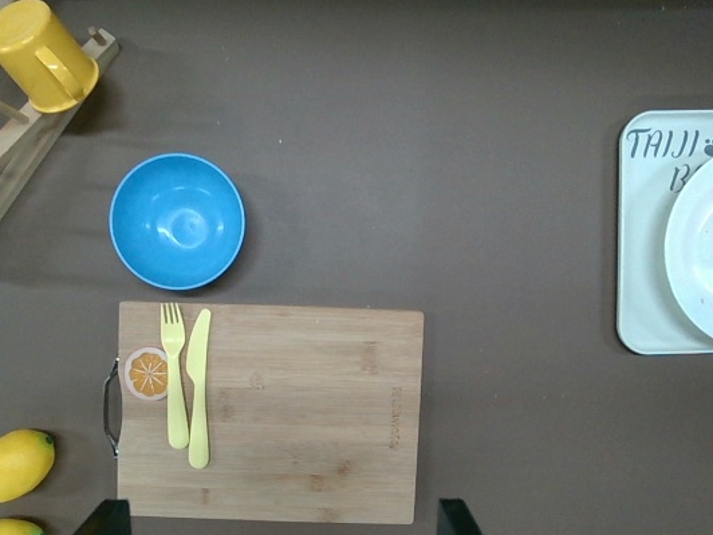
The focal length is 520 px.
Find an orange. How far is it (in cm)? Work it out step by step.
Pixel: (145, 372)
Opposite edges: (145, 347), (145, 398)
Apparent span = 398 - 347 = 51 px
Actual span ~ 5.6 cm
Distance = focal length * actual span / apparent span = 520 * 5.6 / 51 = 57.1 cm
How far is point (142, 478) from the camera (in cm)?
57.1
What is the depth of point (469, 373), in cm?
58.0
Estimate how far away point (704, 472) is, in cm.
58.6
